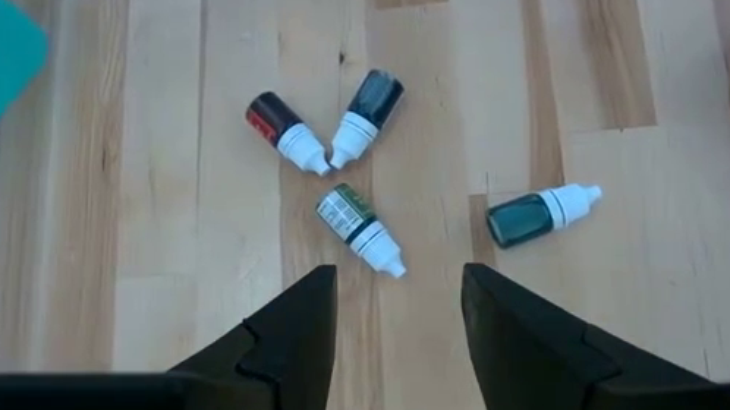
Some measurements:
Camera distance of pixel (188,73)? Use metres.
approximately 0.252 m
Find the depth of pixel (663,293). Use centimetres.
approximately 20.3 cm
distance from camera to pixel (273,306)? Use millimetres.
approximately 81 mm
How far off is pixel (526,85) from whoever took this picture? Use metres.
approximately 0.227 m
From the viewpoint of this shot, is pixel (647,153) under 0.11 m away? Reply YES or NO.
NO
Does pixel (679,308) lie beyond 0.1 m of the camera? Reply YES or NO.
YES
